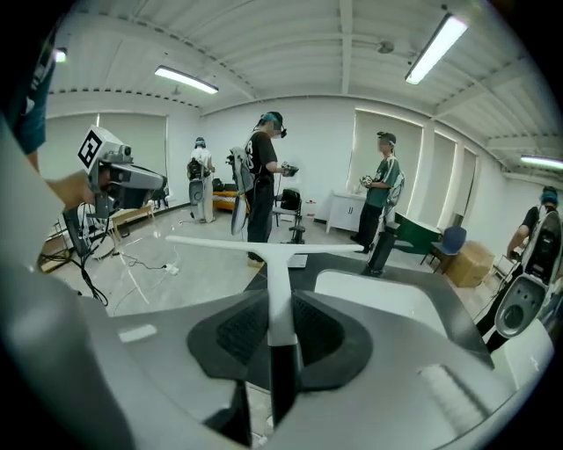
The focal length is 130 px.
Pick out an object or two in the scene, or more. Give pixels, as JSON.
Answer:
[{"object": "white T-shaped plastic squeegee", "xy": [279, 282]}]

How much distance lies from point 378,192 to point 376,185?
0.10 metres

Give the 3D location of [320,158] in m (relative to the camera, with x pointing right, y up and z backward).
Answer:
(0.844, 1.428, -2.585)

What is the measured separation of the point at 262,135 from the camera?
39.78 inches

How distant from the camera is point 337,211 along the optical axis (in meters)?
2.40

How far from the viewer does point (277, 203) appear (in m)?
2.59

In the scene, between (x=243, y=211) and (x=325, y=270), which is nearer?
(x=325, y=270)

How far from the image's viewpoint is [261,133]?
1.01m

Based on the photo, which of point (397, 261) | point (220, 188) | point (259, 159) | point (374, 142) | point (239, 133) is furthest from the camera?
point (220, 188)

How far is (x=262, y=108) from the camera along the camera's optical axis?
2.55m

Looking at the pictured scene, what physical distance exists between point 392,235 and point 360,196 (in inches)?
84.54

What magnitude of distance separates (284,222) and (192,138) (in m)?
3.73

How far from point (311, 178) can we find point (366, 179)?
4.445ft

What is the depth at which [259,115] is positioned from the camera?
2642 millimetres

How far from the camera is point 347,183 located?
2619mm

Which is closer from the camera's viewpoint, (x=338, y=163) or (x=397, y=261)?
(x=397, y=261)

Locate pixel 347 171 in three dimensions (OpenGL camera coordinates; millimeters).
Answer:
(1399, 1131, -2496)

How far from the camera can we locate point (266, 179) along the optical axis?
3.849ft
